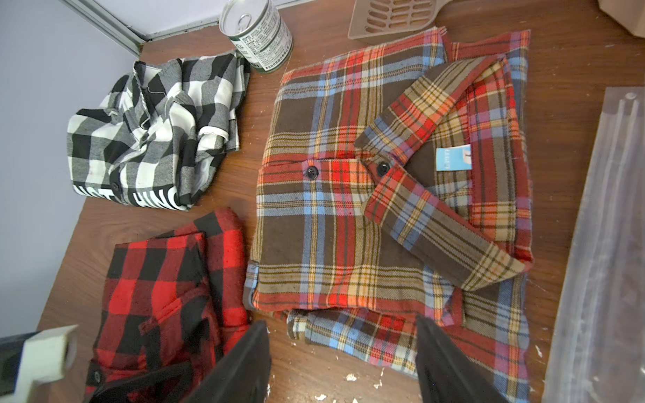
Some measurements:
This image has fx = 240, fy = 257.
Am I right that the black-white check shirt seen at (144, 134) is closer to the camera than the point at (226, 295), or not?

no

What's the straight distance from the black-white check shirt seen at (144, 134) over to the brown-orange plaid shirt seen at (351, 206)?

15.7 inches

Find the distance between the brown-orange plaid shirt seen at (351, 206) and the camera.

9.0 inches

Estimate depth: the point at (332, 144).

10.0 inches

Tell me how far into the scene the point at (276, 167) sits, measured from the camera.

10.2 inches

